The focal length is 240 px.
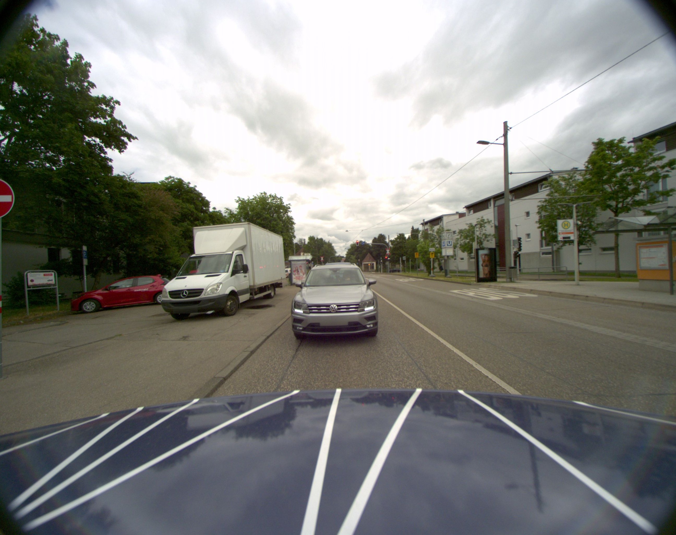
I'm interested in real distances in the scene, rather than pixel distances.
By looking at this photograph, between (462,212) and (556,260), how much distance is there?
63.4ft

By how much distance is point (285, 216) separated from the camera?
5061cm

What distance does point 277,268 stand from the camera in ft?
41.5

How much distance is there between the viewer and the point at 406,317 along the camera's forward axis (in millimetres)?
7594

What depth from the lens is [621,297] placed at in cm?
842

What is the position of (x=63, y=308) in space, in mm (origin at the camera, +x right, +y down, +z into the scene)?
(-14048, 1948, 12104)

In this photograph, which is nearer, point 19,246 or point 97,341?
point 97,341

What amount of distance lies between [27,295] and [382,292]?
61.2 feet

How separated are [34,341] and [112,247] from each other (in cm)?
1194

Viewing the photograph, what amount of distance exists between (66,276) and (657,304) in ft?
87.9

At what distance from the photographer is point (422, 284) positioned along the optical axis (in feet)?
66.3

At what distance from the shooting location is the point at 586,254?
23.8 metres

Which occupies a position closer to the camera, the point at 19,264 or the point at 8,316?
the point at 8,316

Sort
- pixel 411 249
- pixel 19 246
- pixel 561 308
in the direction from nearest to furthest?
1. pixel 561 308
2. pixel 19 246
3. pixel 411 249

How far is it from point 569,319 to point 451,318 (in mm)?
3168

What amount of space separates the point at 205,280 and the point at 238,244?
6.55 feet

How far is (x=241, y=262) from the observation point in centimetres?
915

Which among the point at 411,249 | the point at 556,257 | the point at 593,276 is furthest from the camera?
the point at 411,249

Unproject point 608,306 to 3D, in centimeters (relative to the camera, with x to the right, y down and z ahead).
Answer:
(880, 117, 776)

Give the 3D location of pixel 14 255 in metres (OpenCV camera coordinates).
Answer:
(-18.85, -0.83, 13.79)

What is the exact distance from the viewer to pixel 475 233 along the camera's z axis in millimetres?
33812

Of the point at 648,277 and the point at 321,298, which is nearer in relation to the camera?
the point at 321,298

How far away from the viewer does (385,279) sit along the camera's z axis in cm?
2919
